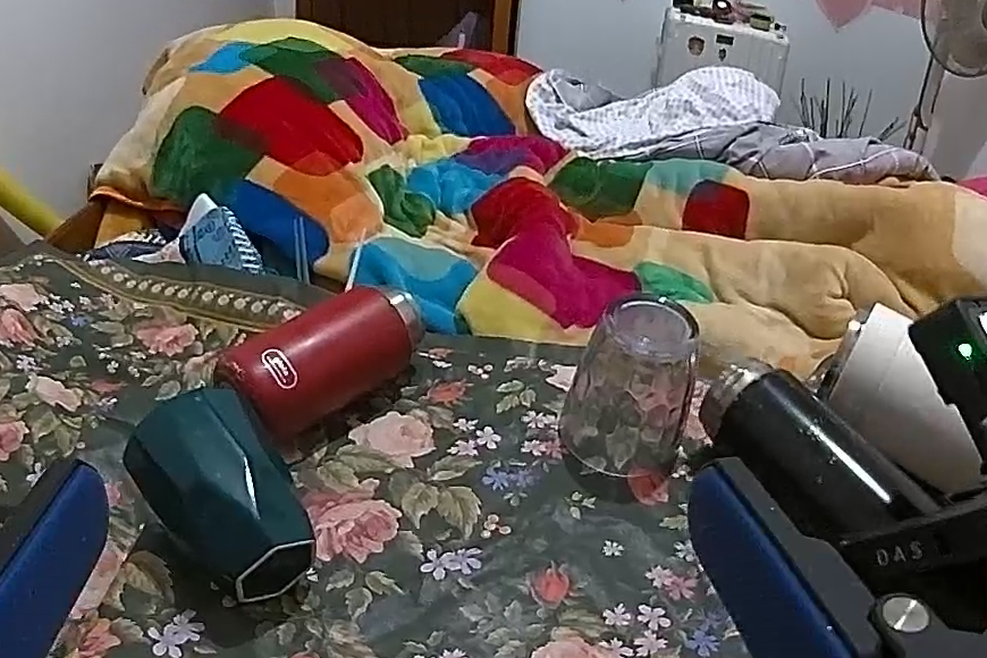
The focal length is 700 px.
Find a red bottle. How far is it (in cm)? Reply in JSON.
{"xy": [343, 347], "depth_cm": 39.3}
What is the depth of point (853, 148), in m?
0.804
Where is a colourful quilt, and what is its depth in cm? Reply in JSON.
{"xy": [381, 168], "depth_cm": 87.3}
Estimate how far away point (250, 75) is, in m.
0.879
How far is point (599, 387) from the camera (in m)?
0.356
